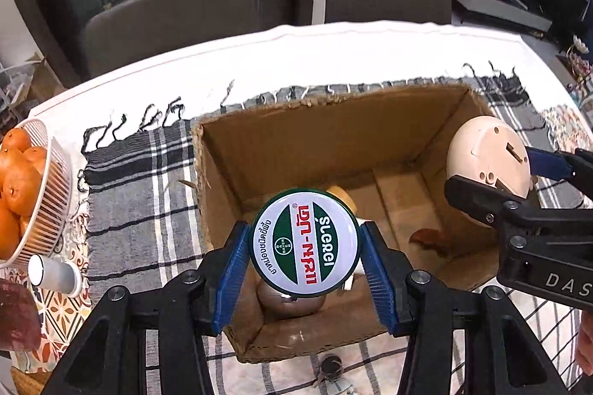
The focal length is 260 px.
The checked cloth located at (142, 228) is how far from the camera? Tell me briefly. -> The camera is 264 mm from the checked cloth located at (142, 228).
Find the true width of the green-lidded tin located at (306, 236). Tell me briefly. -> Looks like 45 mm.
